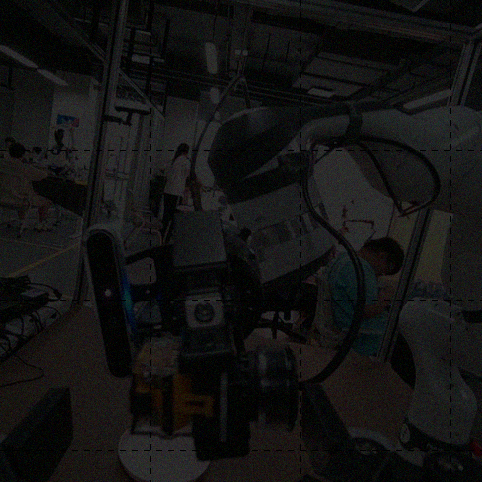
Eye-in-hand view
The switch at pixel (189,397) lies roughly 0.6 cm from the fingertips.
